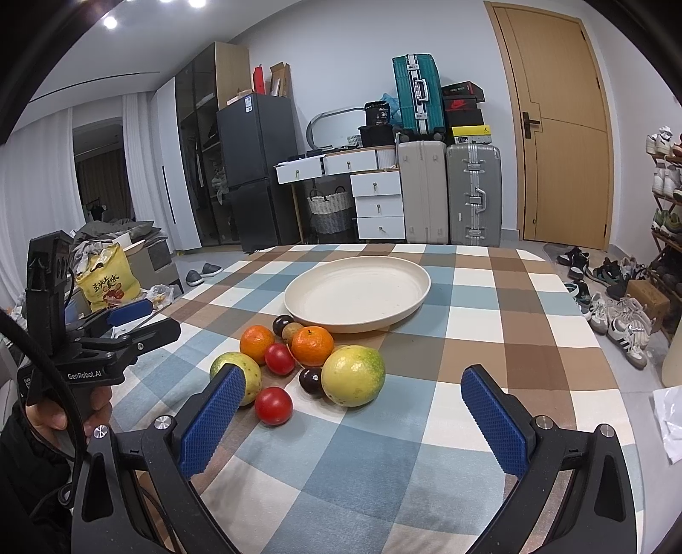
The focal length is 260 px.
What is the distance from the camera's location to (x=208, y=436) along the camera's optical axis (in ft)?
0.23

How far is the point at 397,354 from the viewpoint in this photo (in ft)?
0.90

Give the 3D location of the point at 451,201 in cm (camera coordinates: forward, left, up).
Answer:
(169.7, -70.2, 66.9)

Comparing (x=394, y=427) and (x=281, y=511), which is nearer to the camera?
(x=281, y=511)

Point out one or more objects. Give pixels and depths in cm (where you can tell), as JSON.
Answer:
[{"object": "cream plate", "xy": [358, 290], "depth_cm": 41.3}, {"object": "yellow snack bag", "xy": [109, 279]}, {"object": "green-yellow fruit", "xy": [353, 375], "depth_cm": 19.8}]

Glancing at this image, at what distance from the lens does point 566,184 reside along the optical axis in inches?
67.51

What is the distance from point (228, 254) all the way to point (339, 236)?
1353 millimetres

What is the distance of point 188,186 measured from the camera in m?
2.55

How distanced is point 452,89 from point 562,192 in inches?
56.03

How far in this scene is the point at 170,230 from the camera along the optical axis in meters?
2.96

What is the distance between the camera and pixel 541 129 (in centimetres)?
158.5

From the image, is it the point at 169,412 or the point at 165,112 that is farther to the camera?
the point at 165,112

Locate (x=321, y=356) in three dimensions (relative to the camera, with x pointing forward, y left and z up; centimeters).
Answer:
(25.9, 3.3, -6.2)

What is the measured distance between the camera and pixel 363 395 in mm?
198

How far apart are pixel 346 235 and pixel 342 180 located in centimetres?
52.3

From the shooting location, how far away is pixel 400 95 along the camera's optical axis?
151.1cm

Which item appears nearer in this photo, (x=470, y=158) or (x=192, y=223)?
(x=470, y=158)

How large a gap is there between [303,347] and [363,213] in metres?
1.83
